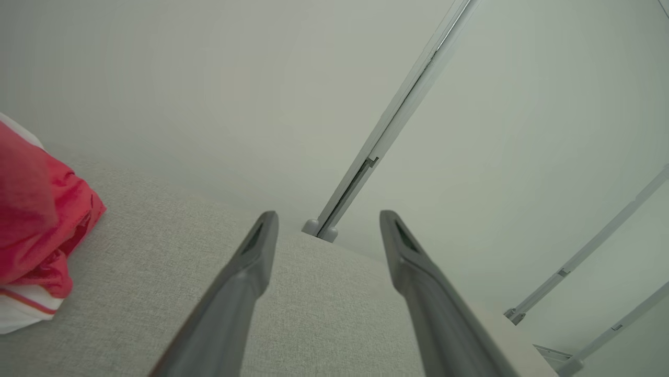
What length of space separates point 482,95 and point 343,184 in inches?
17.90

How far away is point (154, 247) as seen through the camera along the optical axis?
0.267 m

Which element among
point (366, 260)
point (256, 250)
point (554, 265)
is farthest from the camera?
point (554, 265)

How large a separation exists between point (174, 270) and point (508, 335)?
2.214 feet

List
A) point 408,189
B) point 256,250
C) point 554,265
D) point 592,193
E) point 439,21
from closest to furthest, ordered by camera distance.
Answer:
point 256,250, point 439,21, point 408,189, point 592,193, point 554,265

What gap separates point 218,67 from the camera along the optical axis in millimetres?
578

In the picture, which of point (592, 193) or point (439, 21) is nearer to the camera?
point (439, 21)

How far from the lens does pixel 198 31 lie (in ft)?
1.769

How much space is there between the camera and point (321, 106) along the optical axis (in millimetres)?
652

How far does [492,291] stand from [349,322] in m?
1.042

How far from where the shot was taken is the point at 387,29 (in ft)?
1.931

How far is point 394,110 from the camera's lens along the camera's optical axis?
0.684 meters

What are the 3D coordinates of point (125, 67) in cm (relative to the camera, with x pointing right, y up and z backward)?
(-46.2, 29.7, -54.8)

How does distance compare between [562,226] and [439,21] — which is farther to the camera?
[562,226]

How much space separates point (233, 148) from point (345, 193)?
0.346 metres

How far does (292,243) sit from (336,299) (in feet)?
0.391

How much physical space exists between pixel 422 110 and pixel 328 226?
0.440 metres

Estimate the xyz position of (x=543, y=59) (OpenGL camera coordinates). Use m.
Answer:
(0.561, 0.378, -0.659)

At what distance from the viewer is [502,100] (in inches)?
27.51

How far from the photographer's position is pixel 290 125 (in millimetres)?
662

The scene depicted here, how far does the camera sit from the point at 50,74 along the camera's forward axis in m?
0.529

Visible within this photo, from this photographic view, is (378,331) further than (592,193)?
No

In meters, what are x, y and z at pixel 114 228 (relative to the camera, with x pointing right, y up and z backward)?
(-0.230, -0.029, -0.262)
